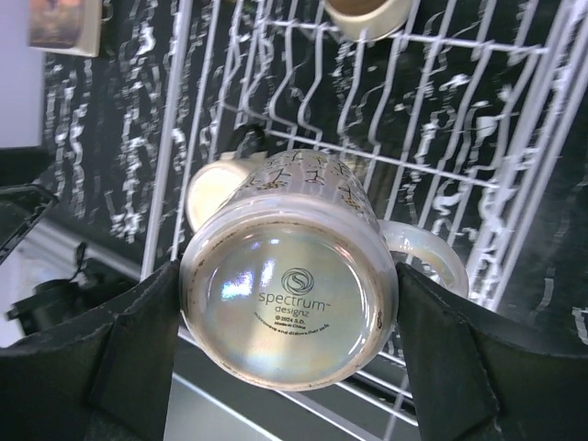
How far away from the viewer does pixel (x=431, y=63) sit?
(1) 69.1cm
(2) 33.1cm
Answer: 2
How far does the camera sit from pixel (x=276, y=84)?
(1) 65.2cm
(2) 40.6cm
Answer: 2
Is pixel (x=259, y=29) nearer the camera than pixel (x=447, y=394), or is it the reverse?
(1) pixel (x=447, y=394)
(2) pixel (x=259, y=29)
Answer: 1
Which is closest to the camera between pixel (x=503, y=364) and pixel (x=115, y=50)?
(1) pixel (x=115, y=50)
(2) pixel (x=503, y=364)
Answer: 2
Estimate, in the real 3D scene, the distance from pixel (x=259, y=29) to pixel (x=447, y=394).
(1) 62.7cm
(2) 41.9cm
(3) 28.0cm
Answer: 2
i need the depth for pixel (x=220, y=414)
(1) 7.0cm
(2) 50.0cm
(3) 26.0cm
(4) 13.5cm
Answer: 2
